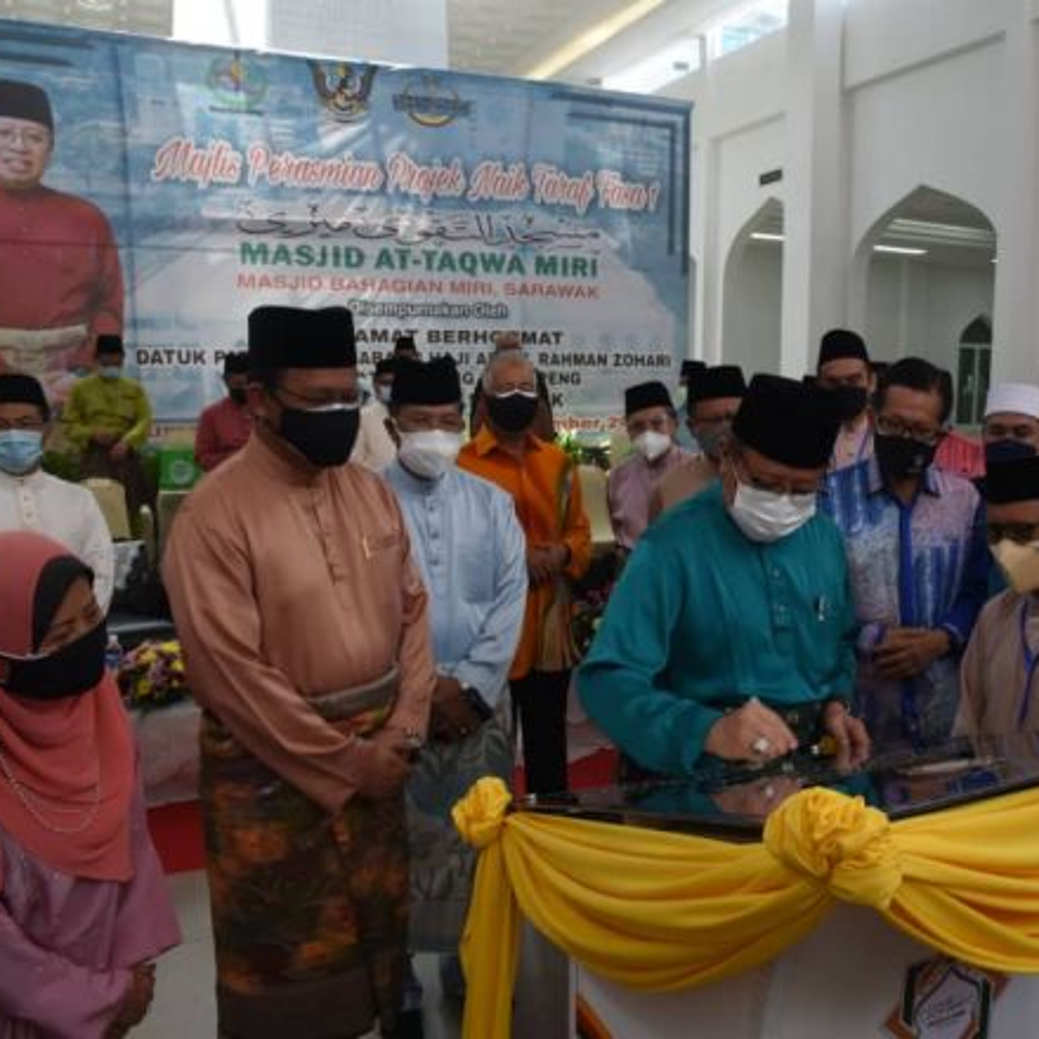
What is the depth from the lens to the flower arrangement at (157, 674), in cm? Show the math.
Opposite edges: (153, 639), (153, 708)
Physical span parallel to the image plane ≈ 26.1 cm
Apparent span = 708 − 639 = 69 px
Focal length ≈ 1080 px
Depth = focal length × physical span ÷ apparent span = 1080 × 26.1 ÷ 69 = 408.5 cm
